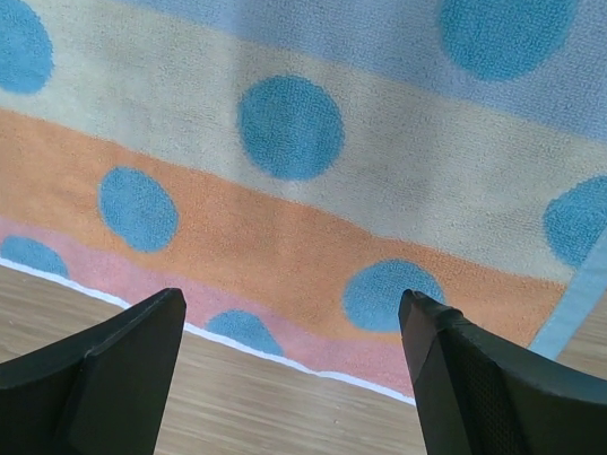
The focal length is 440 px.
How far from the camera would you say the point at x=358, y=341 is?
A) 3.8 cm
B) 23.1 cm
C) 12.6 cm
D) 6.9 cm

B

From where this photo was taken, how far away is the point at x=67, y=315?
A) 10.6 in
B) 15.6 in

A

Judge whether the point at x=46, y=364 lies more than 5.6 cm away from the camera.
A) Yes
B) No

A

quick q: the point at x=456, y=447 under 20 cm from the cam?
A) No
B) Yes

B

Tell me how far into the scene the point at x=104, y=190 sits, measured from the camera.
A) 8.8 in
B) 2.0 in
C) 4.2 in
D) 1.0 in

A

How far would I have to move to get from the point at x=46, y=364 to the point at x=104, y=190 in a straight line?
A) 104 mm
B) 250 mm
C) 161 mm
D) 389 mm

C

